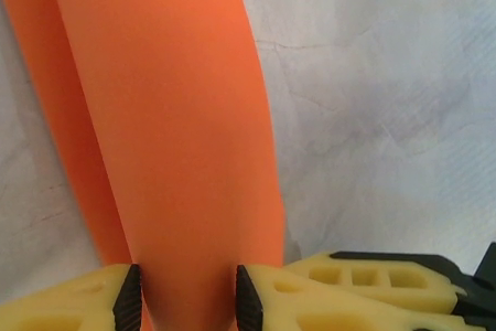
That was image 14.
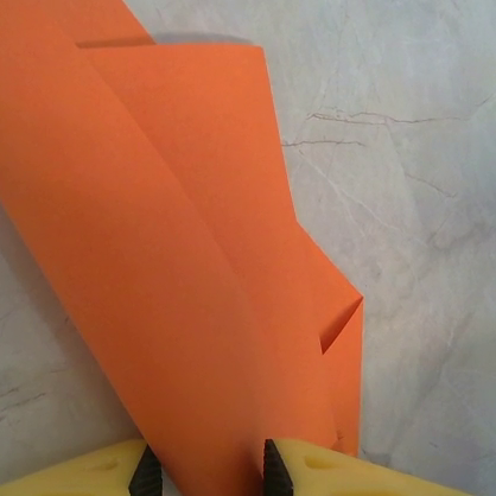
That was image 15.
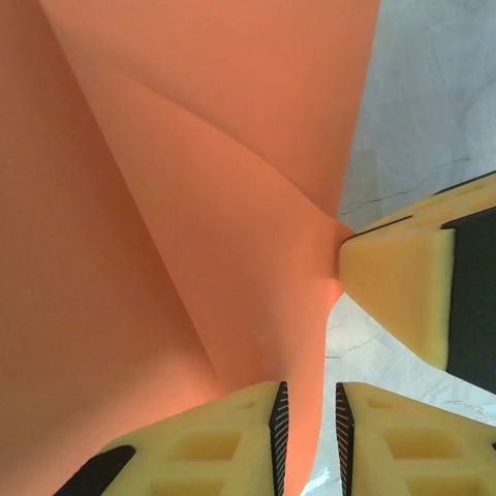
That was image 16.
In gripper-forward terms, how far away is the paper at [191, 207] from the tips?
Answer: 0.027m
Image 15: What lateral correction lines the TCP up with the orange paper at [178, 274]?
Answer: 0.006m to the left
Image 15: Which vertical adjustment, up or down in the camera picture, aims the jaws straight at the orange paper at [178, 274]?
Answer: Up
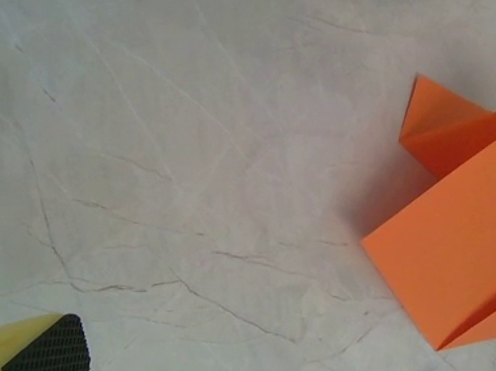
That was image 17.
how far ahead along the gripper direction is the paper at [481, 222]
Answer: 0.120m
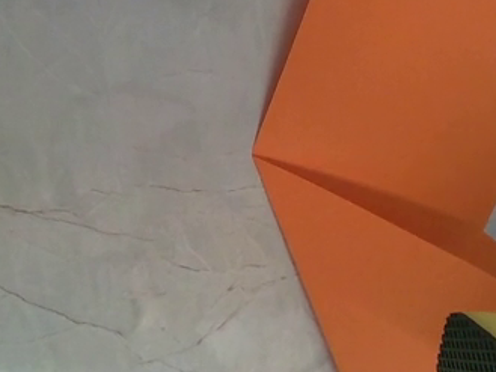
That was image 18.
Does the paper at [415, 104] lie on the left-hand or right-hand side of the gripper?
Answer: Right
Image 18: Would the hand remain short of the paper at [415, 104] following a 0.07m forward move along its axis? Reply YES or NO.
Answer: YES
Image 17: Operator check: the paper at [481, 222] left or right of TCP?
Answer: Right
